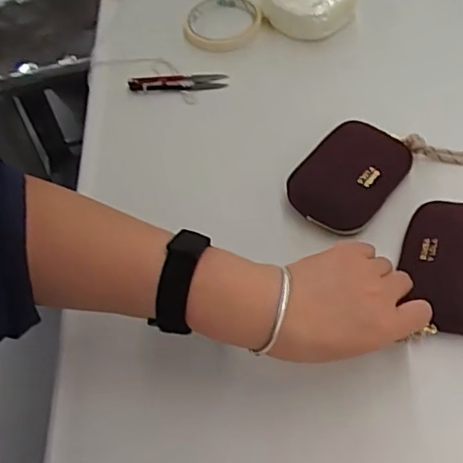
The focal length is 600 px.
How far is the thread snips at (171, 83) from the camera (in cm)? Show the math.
Edges: (127, 82), (227, 79)
Real span ≈ 10.9 cm
Span in pixels = √((227 - 127)² + (82 - 79)²) = 100 px
Depth = focal length × real span / span in pixels = 600 × 10.9 / 100 = 65.4 cm
